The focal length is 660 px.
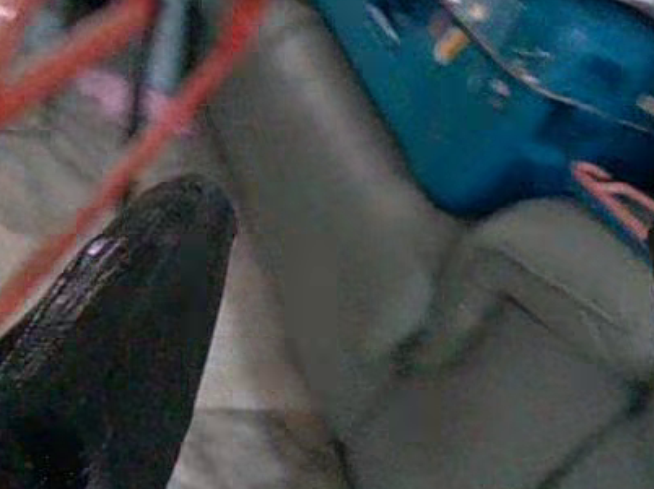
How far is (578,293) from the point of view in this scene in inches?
22.22

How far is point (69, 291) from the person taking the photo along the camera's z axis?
70mm

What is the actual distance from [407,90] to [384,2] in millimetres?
144

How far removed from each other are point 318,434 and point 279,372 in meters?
0.115

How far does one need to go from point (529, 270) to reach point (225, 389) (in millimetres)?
547

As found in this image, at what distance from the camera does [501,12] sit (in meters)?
0.651

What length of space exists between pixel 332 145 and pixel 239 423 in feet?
1.352

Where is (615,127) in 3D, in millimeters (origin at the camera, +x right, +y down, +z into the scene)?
(306, -123, 664)

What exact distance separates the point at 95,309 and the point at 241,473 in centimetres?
89.6

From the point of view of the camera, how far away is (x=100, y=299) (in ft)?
0.229

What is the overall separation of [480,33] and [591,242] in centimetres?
25.5

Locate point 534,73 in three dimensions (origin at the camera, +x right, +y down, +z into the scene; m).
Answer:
(0.204, -0.168, 0.622)

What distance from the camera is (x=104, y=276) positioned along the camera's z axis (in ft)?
0.235

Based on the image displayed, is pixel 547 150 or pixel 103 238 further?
pixel 547 150

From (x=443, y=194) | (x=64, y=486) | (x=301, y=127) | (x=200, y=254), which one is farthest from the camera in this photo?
(x=301, y=127)

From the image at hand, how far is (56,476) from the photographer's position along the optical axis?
2.51 inches

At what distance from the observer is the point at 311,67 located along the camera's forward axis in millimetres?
986

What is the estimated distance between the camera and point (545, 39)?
0.613m

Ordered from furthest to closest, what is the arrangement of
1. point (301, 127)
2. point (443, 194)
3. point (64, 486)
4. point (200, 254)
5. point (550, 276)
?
point (301, 127), point (443, 194), point (550, 276), point (200, 254), point (64, 486)

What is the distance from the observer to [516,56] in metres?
0.633

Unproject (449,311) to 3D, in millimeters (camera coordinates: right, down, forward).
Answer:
(130, 70, 686)

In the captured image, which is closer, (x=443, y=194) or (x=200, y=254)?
(x=200, y=254)

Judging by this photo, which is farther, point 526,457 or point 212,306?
point 526,457
